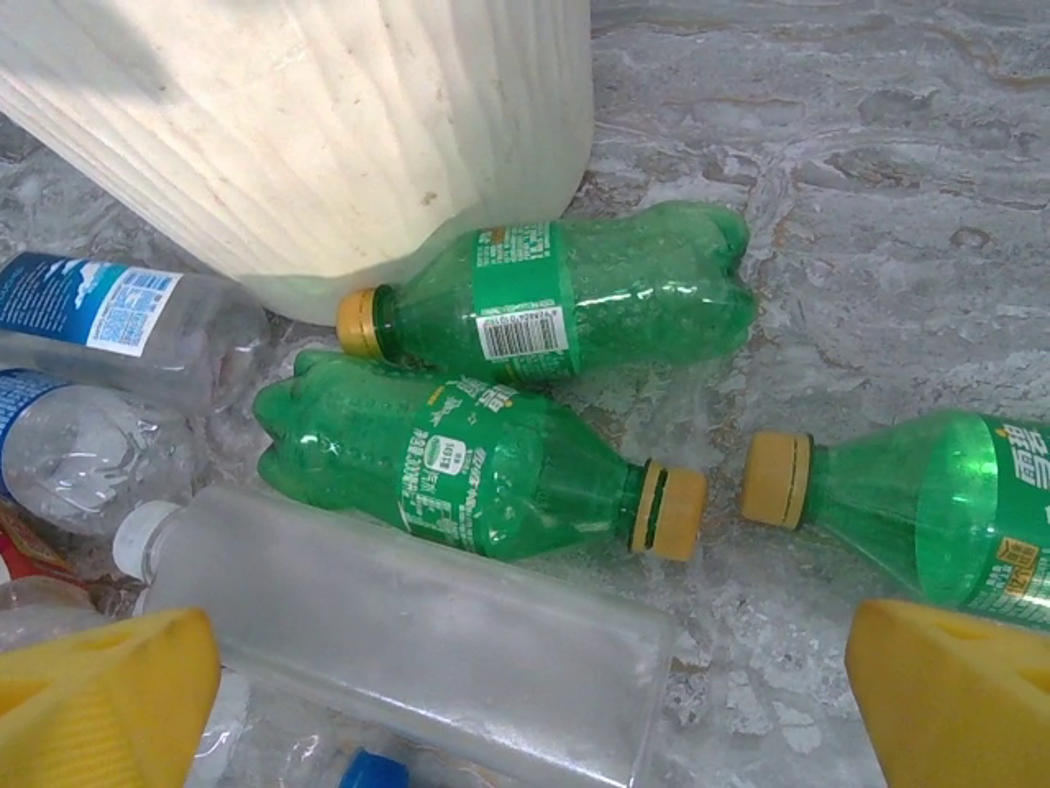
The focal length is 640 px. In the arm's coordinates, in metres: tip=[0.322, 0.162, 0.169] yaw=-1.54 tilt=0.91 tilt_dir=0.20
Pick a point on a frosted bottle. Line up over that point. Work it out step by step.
Frosted bottle: at (519, 672)
Spot straight below the gripper: (607, 668)
Offset right in the picture ≈ -0.025 m
Offset up in the picture ≈ 0.000 m
Picture right, in the arm's axes = (cos(yaw), sin(yaw)) = (cos(-1.54), sin(-1.54)) = (0.031, -1.000)
Picture up, in the arm's axes = (-sin(yaw), cos(yaw)) = (1.000, 0.031)
Move = offset right × picture right + offset up × picture up = -0.025 × (0.031, -1.000) + 0.000 × (1.000, 0.031) = (-0.001, 0.025) m
Goal = tip + move = (0.322, 0.162) + (-0.001, 0.025) = (0.321, 0.187) m
Distance to move = √((-0.001)² + 0.025²) = 0.025 m
Lined up before moving (within 0.02 m)? 0.025 ≥ 0.02, so no
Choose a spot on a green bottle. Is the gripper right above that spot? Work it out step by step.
Green bottle: at (486, 468)
Spot straight below the gripper: (607, 668)
Offset right in the picture ≈ -0.032 m
Offset up in the picture ≈ 0.058 m
Picture right, in the arm's axes = (cos(yaw), sin(yaw)) = (cos(-1.54), sin(-1.54)) = (0.031, -1.000)
Picture up, in the arm's axes = (-sin(yaw), cos(yaw)) = (1.000, 0.031)
Move = offset right × picture right + offset up × picture up = -0.032 × (0.031, -1.000) + 0.058 × (1.000, 0.031) = (0.057, 0.034) m
Goal = tip + move = (0.322, 0.162) + (0.057, 0.034) = (0.379, 0.196) m
Distance to move = √(0.057² + 0.034²) = 0.066 m
Lined up (within 0.02 m)? 0.066 ≥ 0.02, so no
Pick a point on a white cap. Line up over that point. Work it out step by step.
White cap: at (143, 521)
Spot straight below the gripper: (607, 668)
Offset right in the picture ≈ -0.168 m
Offset up in the picture ≈ 0.054 m
Picture right, in the arm's axes = (cos(yaw), sin(yaw)) = (cos(-1.54), sin(-1.54)) = (0.031, -1.000)
Picture up, in the arm's axes = (-sin(yaw), cos(yaw)) = (1.000, 0.031)
Move = offset right × picture right + offset up × picture up = -0.168 × (0.031, -1.000) + 0.054 × (1.000, 0.031) = (0.049, 0.170) m
Goal = tip + move = (0.322, 0.162) + (0.049, 0.170) = (0.371, 0.332) m
Distance to move = √(0.049² + 0.170²) = 0.177 m
Lined up before moving (within 0.02 m)? 0.177 ≥ 0.02, so no
